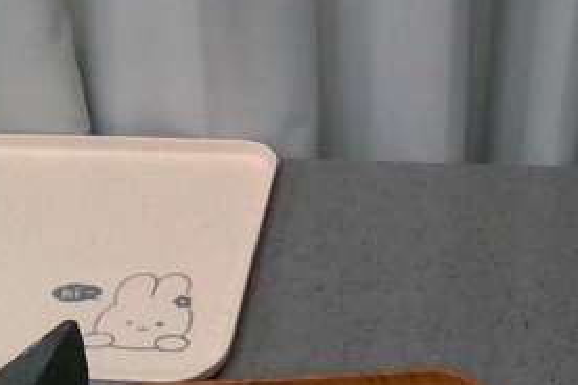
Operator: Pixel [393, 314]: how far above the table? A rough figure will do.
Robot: Approx. 0 inches
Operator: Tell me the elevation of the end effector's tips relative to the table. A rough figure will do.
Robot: Approx. 11 inches
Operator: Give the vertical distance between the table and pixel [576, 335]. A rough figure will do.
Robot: Approx. 0 inches
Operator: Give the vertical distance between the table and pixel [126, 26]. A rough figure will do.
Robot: Approx. 5 inches
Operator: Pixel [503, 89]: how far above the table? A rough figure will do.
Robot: Approx. 2 inches
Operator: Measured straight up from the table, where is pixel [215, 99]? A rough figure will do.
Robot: Approx. 2 inches
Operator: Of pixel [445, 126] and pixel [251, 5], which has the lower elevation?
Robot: Pixel [445, 126]
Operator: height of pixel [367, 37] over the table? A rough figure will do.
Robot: Approx. 4 inches
